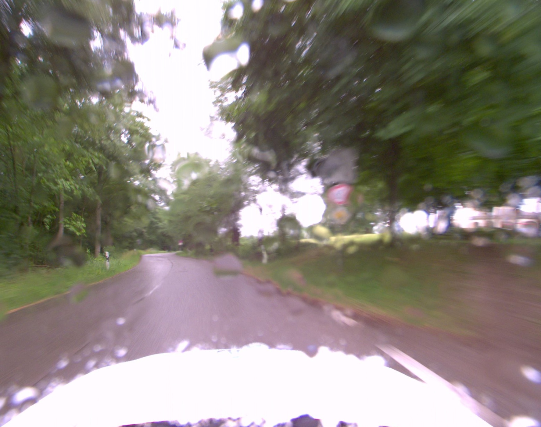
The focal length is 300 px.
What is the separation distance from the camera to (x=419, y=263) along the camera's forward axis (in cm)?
777

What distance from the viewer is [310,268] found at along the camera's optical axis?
32.6ft

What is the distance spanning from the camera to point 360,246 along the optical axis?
11400 millimetres

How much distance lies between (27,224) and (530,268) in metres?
19.3

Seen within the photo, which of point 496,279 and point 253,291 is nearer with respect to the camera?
point 496,279

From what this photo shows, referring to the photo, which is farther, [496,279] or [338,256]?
[338,256]

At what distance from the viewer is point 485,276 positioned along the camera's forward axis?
6680 millimetres

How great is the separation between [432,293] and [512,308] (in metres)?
1.21

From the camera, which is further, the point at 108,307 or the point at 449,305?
the point at 108,307

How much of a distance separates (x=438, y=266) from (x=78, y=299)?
29.0 feet

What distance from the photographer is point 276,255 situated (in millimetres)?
17860

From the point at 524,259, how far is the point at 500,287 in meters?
1.43

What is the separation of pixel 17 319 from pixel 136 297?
2.56 m

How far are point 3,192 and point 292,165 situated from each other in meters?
16.0

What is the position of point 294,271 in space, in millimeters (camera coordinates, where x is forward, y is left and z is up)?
(10530, -791, -2044)

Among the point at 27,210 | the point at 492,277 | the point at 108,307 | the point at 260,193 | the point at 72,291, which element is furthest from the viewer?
the point at 260,193

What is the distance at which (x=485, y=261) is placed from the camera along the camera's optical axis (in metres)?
7.41

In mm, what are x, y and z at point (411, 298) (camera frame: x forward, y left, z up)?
(6281, -2811, -1721)

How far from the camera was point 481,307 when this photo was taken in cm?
562

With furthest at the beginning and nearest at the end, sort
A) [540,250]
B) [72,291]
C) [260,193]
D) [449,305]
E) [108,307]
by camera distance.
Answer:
[260,193], [72,291], [540,250], [108,307], [449,305]

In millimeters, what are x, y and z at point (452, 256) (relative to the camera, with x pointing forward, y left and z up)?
(7814, -4406, -1085)

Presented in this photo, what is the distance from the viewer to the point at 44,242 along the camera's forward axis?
17.7 metres

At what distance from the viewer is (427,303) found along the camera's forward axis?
6007 mm
